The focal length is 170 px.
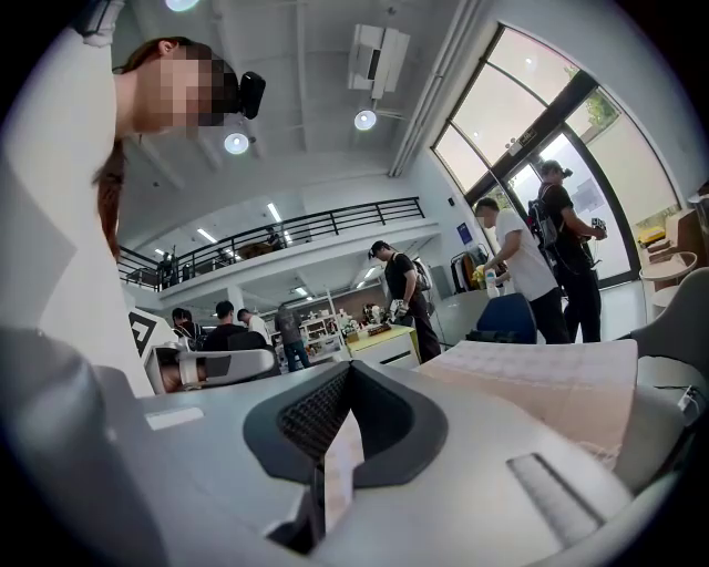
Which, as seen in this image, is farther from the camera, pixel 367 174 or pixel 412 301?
pixel 367 174

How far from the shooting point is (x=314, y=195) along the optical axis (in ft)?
14.449

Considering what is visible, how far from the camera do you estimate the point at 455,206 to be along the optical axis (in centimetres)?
342.2

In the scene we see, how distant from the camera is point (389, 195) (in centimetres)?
460.8

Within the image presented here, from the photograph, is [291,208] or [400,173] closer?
[400,173]

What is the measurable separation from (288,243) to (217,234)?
436.4 cm

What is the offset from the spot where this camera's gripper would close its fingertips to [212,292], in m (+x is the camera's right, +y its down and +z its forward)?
(-3.255, 0.255, 3.084)

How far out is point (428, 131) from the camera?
3.210 metres

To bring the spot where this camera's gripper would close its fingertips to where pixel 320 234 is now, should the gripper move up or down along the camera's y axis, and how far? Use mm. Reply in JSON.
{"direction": "up", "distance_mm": 1162}

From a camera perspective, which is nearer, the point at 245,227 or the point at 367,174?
the point at 367,174

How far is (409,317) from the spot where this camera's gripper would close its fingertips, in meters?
1.872

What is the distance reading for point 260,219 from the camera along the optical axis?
5.979 metres

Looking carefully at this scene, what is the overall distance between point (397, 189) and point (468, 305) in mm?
3888

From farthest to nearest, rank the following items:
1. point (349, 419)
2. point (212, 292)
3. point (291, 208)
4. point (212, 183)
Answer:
1. point (291, 208)
2. point (212, 183)
3. point (212, 292)
4. point (349, 419)

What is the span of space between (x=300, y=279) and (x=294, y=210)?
9.663 ft

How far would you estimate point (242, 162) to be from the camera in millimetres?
4039

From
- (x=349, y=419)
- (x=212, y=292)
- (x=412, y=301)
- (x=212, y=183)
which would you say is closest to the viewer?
(x=349, y=419)

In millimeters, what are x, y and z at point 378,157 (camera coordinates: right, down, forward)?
(815, -4006, 4765)

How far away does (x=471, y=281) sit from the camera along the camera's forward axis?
10.067 feet

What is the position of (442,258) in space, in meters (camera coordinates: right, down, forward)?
(2.509, -0.594, 4.377)

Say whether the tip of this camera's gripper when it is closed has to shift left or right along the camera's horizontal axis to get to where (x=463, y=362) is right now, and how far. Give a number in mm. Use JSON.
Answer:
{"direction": "right", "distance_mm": 431}

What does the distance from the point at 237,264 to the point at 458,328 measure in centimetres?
463.2

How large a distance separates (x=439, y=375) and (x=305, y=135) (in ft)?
18.759

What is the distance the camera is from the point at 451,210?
3.596 m

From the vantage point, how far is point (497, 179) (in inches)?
93.17

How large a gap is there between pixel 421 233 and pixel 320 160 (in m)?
3.732

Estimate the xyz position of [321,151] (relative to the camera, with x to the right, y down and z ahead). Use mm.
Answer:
(-993, -4034, 4455)
